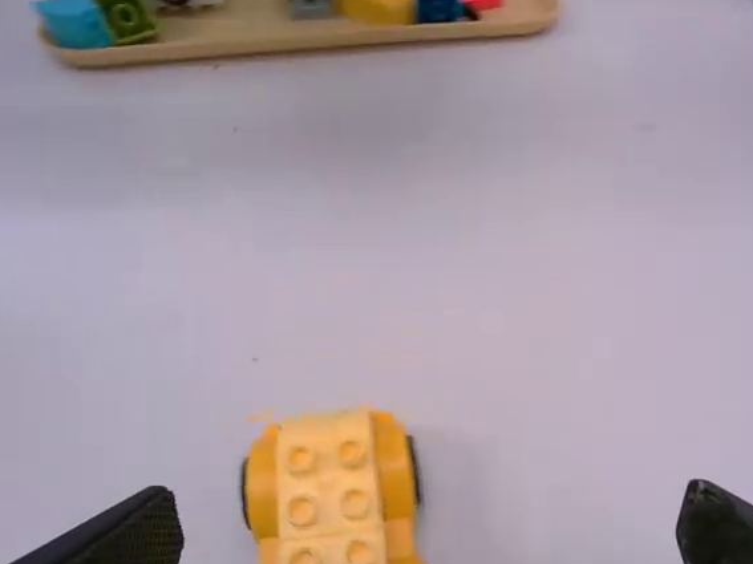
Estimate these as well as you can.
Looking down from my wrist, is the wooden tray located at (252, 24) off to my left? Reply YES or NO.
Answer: YES
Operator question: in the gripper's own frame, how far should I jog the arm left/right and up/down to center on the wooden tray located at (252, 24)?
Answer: left: 13.2 cm and up: 10.5 cm
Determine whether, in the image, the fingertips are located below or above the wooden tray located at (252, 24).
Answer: below
